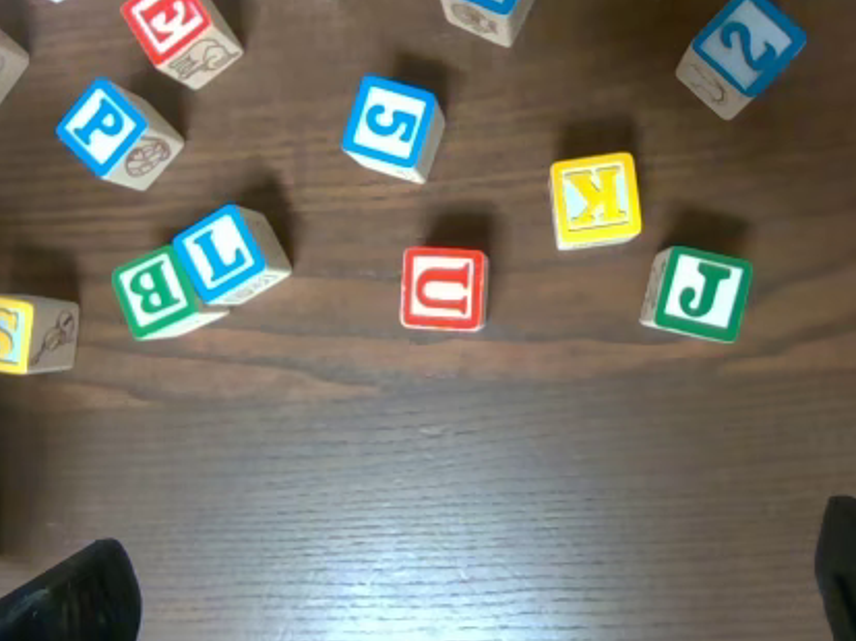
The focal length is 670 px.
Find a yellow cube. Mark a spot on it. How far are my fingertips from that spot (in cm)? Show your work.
Where the fingertips would meet: pixel (451, 576), depth ≈ 9.5 cm
Yellow cube: pixel (594, 180), depth ≈ 24.4 cm
Forward = object depth - fingertip depth = 24.4 - 9.5 = 14.9 cm
Right of the fingertips ≈ 5.2 cm
Down from the fingertips ≈ -8.9 cm
Total distance = √(forward² + right² + down²) = √(14.9² + 5.2² + (-8.9)²) = 18.1 cm
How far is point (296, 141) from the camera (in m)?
0.29
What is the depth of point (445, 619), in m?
0.29
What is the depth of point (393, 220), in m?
0.28
